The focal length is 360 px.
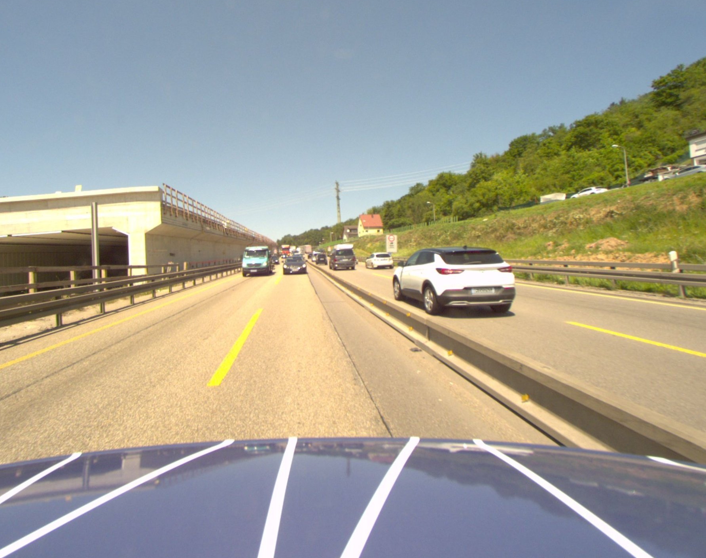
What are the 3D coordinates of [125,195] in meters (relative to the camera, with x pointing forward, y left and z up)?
(21.00, 14.92, 5.40)

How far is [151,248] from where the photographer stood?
22183 millimetres

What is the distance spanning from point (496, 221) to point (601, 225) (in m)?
16.5

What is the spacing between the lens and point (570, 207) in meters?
45.4

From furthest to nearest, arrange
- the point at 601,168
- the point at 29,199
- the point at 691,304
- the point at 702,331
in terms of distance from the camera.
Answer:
the point at 601,168
the point at 29,199
the point at 691,304
the point at 702,331

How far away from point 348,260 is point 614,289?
755 inches

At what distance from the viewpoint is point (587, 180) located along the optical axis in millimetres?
68643

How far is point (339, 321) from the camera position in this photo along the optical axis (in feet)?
29.3

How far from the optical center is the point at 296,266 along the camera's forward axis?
90.7 feet

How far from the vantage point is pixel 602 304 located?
11.1 meters

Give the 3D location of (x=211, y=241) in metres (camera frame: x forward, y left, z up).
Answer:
(38.47, 16.33, 4.23)

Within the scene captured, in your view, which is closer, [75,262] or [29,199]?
[29,199]

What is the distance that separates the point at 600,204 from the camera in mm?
41866

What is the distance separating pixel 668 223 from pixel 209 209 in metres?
37.1

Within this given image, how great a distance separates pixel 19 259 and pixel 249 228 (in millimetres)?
36857

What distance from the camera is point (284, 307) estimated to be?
36.3 feet

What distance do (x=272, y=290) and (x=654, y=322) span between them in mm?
12427

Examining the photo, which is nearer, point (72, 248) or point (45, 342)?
point (45, 342)

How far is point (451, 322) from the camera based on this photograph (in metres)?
7.69

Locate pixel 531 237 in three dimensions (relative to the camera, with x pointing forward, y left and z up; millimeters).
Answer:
(42964, -18751, 4638)

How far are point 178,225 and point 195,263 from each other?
12.3 feet

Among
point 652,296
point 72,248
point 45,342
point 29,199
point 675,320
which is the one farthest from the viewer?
point 72,248

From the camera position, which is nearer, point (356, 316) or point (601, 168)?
point (356, 316)
